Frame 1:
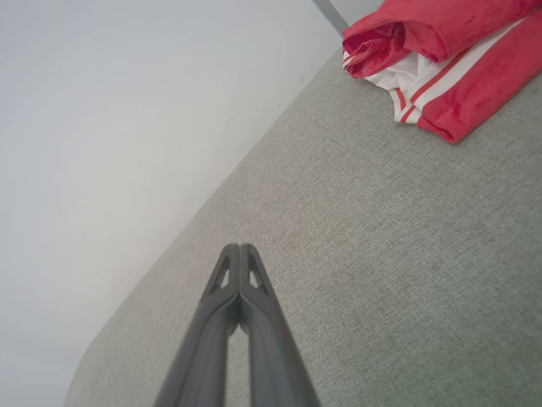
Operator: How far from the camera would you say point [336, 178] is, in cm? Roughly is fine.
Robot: 23 cm
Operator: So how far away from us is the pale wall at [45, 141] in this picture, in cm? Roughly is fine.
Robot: 50 cm
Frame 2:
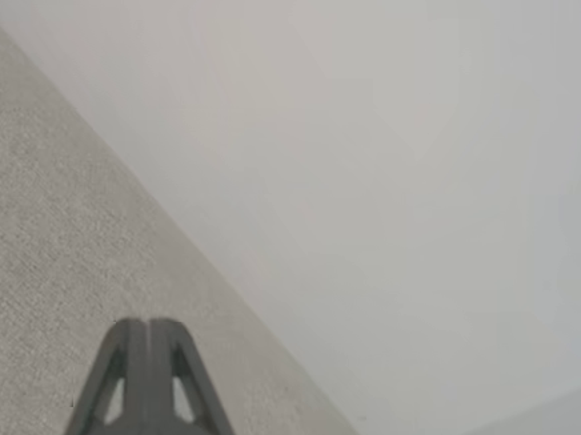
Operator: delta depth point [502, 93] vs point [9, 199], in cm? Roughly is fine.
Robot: 34 cm
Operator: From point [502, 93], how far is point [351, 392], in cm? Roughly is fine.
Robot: 39 cm
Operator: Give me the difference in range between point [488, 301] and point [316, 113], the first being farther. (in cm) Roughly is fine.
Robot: 13 cm
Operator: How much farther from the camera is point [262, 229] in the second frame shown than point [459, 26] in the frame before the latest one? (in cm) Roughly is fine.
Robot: 51 cm
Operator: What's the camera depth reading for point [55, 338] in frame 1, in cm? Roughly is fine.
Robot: 82 cm
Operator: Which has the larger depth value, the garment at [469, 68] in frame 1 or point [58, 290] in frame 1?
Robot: point [58, 290] in frame 1
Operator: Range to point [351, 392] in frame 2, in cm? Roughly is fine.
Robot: 82 cm
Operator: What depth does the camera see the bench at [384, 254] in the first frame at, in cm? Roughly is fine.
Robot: 17 cm
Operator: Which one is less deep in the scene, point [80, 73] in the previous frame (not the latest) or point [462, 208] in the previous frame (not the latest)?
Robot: point [462, 208] in the previous frame (not the latest)
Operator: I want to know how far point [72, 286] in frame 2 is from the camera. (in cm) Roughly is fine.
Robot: 29 cm
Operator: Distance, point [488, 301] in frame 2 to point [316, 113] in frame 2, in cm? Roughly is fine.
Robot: 29 cm
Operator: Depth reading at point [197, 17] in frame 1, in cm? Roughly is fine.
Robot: 47 cm
